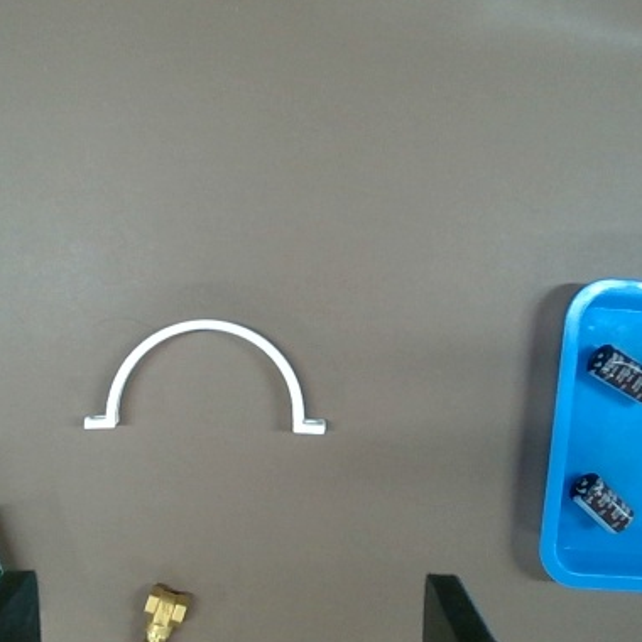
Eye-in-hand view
Prompt: Which way should the end effector shift to line up with the white curved clip, left or right?
Response: right

Prompt: gripper pushed 8 in where it points... still short of the white curved clip? (Y/N)
Response: Y

